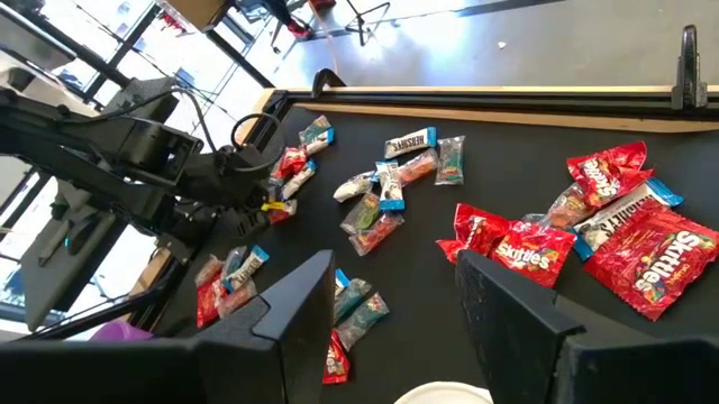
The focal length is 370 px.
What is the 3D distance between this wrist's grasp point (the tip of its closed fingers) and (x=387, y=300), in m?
0.349

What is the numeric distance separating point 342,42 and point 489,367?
2.983 meters

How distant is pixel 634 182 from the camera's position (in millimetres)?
328

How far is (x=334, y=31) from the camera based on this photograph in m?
2.938

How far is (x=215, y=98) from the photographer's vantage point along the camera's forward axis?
3.539 meters

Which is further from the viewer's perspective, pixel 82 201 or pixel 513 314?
pixel 82 201

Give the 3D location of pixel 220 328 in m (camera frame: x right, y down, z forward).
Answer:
(-0.024, 0.021, 0.060)

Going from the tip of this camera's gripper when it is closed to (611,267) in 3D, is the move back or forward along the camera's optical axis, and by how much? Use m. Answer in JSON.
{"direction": "forward", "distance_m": 0.208}

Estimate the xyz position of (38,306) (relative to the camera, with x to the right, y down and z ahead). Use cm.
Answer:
(-87.9, 28.3, 96.1)

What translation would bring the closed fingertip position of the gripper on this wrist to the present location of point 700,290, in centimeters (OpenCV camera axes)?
(24.4, 4.9, 16.4)

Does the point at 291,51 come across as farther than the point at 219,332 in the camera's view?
Yes

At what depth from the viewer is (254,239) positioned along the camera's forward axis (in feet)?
2.168

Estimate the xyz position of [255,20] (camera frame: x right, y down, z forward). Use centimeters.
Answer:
(-102.8, -167.6, 333.8)

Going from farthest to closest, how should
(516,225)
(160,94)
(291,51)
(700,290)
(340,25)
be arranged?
(291,51) > (340,25) > (160,94) > (516,225) > (700,290)

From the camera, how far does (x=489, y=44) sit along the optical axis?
72.80 inches

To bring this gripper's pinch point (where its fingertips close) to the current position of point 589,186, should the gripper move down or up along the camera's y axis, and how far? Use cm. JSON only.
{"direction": "up", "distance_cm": 3.3}

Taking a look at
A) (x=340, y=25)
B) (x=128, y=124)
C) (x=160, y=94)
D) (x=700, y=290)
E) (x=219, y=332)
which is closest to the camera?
(x=219, y=332)

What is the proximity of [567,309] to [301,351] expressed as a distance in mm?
51

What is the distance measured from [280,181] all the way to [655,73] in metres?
1.398

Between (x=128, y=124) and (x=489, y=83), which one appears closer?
(x=128, y=124)

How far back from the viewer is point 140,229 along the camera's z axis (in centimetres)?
68.4

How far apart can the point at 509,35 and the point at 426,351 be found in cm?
184.2

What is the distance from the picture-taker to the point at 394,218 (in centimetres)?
49.5

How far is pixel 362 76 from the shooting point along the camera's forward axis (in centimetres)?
238.9

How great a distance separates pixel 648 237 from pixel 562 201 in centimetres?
8.2

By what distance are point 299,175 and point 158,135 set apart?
247 millimetres

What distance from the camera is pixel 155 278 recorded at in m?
0.776
